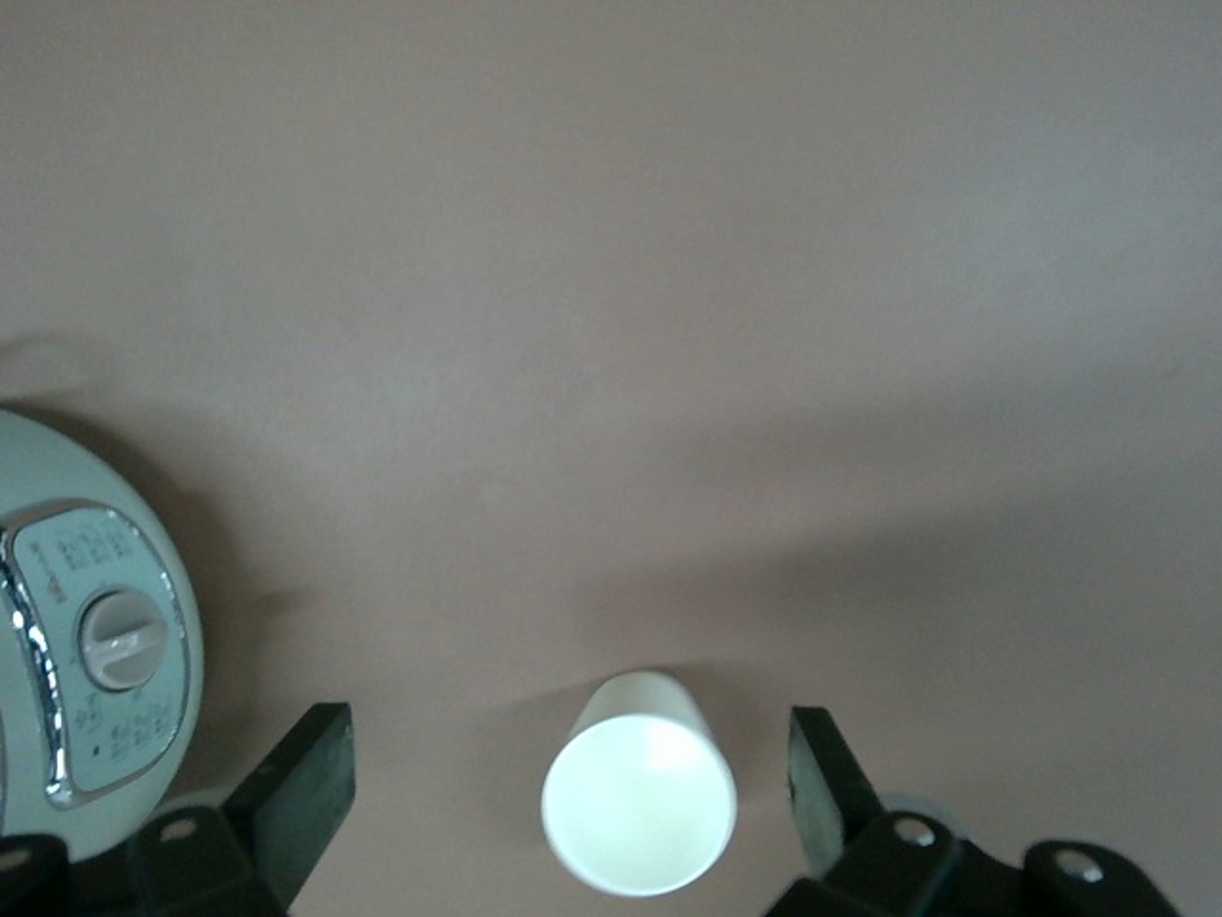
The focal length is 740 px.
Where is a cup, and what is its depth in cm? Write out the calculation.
Pixel: (638, 807)
Edges: (547, 834), (715, 747)
Span in the image = sqrt((715 - 547)**2 + (834 - 747)**2) = 189 px
True span ~ 7.6 cm
Distance from the camera = focal length * true span / span in the image = 740 * 7.6 / 189 = 29.8 cm
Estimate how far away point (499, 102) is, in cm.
36.2
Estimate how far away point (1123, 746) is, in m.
0.372
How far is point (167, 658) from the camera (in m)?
0.322
